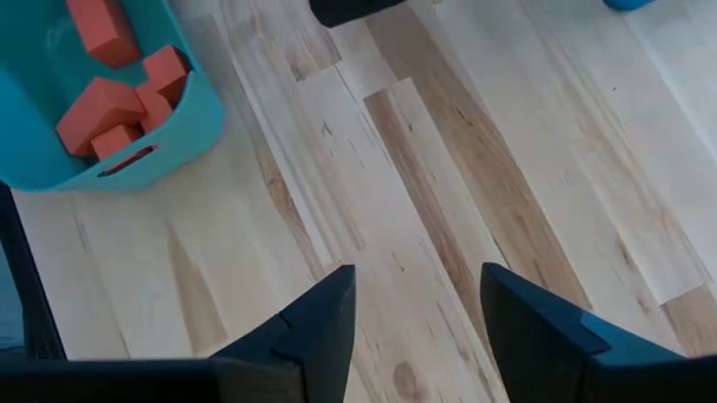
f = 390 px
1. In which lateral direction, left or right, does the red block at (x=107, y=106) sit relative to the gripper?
left
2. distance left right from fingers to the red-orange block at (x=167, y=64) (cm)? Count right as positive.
-18.6
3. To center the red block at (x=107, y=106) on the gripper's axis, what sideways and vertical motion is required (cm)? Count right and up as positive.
-22.5, 3.0
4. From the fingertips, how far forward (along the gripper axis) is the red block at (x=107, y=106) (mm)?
205
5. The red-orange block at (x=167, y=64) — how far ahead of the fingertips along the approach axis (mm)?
231
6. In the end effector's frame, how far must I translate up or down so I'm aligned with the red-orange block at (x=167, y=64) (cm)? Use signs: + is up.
6.1
